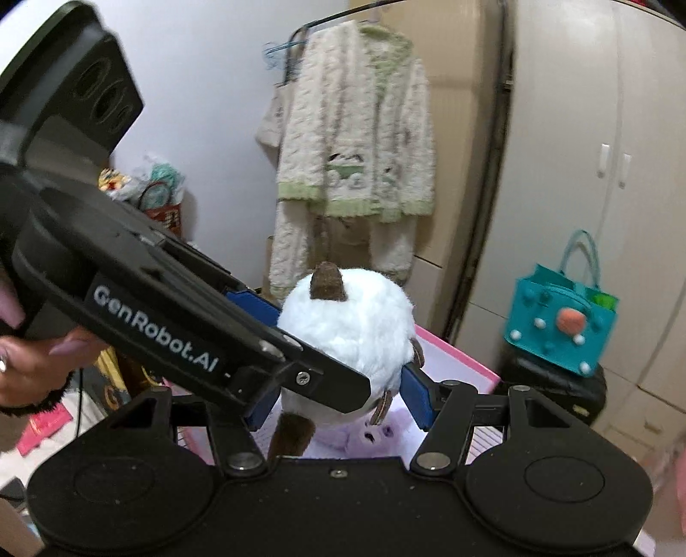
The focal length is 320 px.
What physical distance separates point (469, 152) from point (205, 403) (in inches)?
46.51

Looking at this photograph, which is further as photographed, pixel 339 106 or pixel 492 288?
pixel 492 288

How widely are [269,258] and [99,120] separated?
4.607 feet

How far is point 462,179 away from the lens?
1.04 meters

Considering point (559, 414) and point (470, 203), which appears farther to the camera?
point (470, 203)

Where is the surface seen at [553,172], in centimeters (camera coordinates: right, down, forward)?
(63.2, -36.5, 72.6)

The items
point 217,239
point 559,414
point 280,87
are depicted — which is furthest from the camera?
point 217,239

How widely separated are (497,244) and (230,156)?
1.14 metres

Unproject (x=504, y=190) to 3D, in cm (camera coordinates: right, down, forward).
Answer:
(51.6, -32.8, 85.1)

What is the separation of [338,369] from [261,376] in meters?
0.04

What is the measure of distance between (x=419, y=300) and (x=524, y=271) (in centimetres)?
51.5

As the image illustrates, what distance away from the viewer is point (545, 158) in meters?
0.73

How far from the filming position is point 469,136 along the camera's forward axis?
0.96m

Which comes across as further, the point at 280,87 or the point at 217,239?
the point at 217,239

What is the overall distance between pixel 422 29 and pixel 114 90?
1340 millimetres

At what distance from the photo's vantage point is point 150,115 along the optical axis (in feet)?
3.12

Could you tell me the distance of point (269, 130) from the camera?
1247 millimetres

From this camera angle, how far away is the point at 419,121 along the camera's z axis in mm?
929

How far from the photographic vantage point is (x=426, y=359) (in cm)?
38.1

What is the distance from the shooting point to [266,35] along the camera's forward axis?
104.6 centimetres

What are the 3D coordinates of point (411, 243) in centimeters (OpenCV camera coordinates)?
(29.4, -21.4, 124.0)

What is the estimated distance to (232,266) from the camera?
1522mm

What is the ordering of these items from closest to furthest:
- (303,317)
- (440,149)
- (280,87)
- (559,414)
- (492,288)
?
(559,414)
(303,317)
(492,288)
(440,149)
(280,87)
